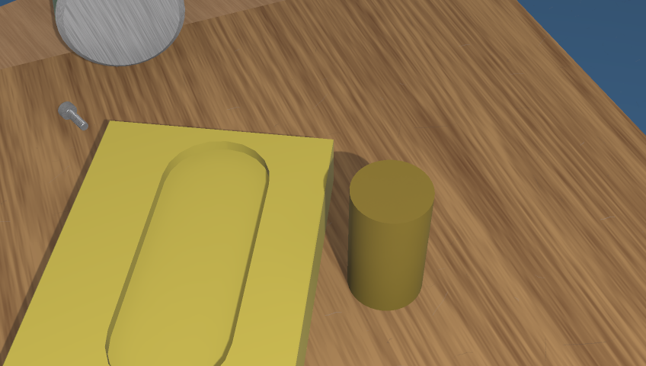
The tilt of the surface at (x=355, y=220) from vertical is 0°.
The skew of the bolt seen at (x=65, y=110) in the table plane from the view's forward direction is 42°.
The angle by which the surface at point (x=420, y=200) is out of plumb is 90°.
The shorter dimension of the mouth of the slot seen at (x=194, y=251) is 5 centimetres.
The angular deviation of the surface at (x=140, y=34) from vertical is 0°.
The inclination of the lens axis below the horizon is 48°.
